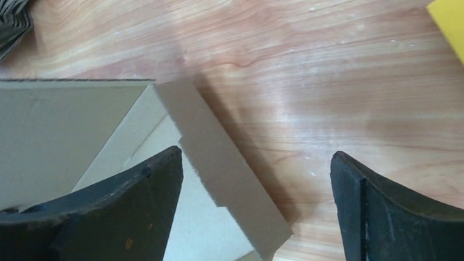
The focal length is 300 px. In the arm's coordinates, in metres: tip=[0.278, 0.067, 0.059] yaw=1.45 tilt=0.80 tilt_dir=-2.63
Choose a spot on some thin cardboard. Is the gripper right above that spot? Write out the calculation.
Thin cardboard: at (67, 133)
Going straight down, the gripper lands at: (298, 130)
Gap right in the image ≈ -0.145 m
Gap up in the image ≈ -0.007 m
Image right, in the arm's axes = (cos(yaw), sin(yaw)) = (cos(1.45), sin(1.45)) = (0.121, 0.993)
Image up, in the arm's axes = (-sin(yaw), cos(yaw)) = (-0.993, 0.121)
Move = gap right × image right + gap up × image up = -0.145 × (0.121, 0.993) + (-0.007) × (-0.993, 0.121) = (-0.011, -0.145) m
Goal = tip + move = (0.278, 0.067) + (-0.011, -0.145) = (0.267, -0.078) m
Length of the move = √((-0.011)² + (-0.145)²) = 0.145 m
Lined up (within 0.02 m)? 0.145 ≥ 0.02, so no
